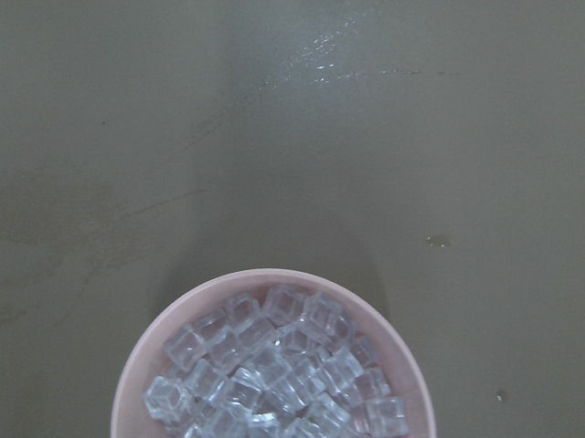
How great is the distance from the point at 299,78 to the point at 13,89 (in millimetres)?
276

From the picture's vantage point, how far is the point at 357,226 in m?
0.367

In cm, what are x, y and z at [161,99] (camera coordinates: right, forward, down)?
(-12.3, 39.4, -11.1)

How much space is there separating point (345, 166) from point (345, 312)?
0.448 feet

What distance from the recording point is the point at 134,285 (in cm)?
37.2

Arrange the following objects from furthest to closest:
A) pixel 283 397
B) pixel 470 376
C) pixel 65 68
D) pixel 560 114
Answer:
1. pixel 65 68
2. pixel 560 114
3. pixel 470 376
4. pixel 283 397

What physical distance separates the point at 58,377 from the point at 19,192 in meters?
0.171

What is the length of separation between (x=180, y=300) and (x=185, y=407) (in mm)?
83

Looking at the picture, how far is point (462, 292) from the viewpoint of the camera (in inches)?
13.95

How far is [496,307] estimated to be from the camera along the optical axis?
35.1 centimetres

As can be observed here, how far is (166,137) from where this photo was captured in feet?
1.276

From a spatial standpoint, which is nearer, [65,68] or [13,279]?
[13,279]

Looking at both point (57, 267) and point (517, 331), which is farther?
point (57, 267)

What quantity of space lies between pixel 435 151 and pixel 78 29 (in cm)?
35.9

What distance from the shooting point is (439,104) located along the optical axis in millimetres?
377

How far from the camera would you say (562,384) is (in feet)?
1.114

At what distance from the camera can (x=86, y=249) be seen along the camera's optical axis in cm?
37.9

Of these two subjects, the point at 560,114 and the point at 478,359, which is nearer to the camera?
the point at 478,359

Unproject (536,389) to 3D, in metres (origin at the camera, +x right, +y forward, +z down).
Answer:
(0.196, 0.340, 0.139)

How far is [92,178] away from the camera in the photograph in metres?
0.388

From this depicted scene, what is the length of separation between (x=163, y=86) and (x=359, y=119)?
0.609ft

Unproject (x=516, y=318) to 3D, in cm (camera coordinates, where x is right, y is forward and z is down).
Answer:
(18.4, 34.9, 8.3)

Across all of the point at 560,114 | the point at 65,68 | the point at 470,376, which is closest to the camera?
the point at 470,376
